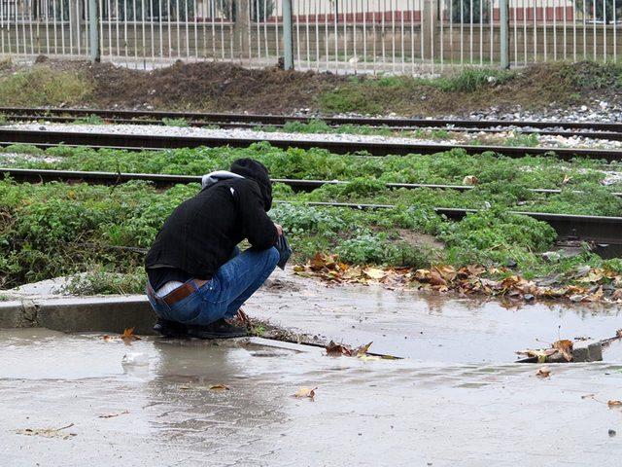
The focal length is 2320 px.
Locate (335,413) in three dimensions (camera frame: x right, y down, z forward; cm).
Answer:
(12, 87, 1120)

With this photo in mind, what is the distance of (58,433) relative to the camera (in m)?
10.4

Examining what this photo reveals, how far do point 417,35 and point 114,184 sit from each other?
1163 inches

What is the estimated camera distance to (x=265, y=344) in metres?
14.7

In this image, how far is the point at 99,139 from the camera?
37562 mm

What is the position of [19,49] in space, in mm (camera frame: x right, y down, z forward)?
(-8351, -5284, 66500)

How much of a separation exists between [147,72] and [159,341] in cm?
4216

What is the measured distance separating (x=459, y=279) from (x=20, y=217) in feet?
14.6

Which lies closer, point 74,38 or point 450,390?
point 450,390

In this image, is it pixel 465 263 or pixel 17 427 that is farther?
pixel 465 263

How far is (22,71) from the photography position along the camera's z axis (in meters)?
57.5

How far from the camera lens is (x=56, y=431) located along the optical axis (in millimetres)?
10414

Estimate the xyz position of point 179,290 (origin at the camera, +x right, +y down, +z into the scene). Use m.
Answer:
(-0.81, 0.35, 14.30)

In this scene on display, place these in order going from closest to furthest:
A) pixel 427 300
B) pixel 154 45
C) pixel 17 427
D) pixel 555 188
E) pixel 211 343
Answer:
pixel 17 427
pixel 211 343
pixel 427 300
pixel 555 188
pixel 154 45

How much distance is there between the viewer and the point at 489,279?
19344 mm

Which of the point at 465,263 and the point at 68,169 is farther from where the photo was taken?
the point at 68,169

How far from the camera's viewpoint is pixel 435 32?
57.3m

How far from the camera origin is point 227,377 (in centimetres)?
1289

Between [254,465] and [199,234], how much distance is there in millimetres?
4963

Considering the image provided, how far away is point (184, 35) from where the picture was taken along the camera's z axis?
62125 mm

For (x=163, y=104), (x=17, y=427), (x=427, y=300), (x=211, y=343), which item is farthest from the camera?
(x=163, y=104)

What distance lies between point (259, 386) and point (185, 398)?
71 cm

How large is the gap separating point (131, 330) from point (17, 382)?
3.15 metres
